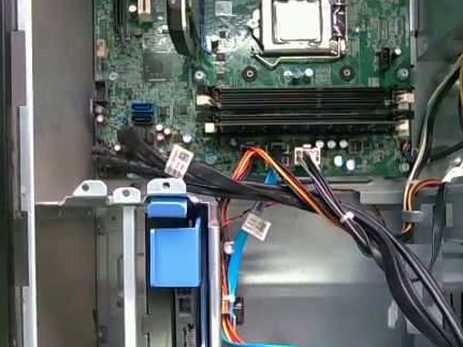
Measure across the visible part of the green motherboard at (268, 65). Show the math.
Real size ≈ 24.6 cm
Endpoints: (95, 65), (410, 65)
Apparent size = 410 - 95 = 315 px
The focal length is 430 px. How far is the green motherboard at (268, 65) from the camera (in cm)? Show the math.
Distance from the camera = focal length × real size / apparent size = 430 × 24.6 / 315 = 33.6 cm
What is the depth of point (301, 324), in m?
0.35
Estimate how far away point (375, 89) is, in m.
0.32
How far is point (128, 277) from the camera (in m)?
0.19
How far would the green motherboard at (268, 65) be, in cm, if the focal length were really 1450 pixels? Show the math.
Distance from the camera = focal length × real size / apparent size = 1450 × 24.6 / 315 = 113.2 cm
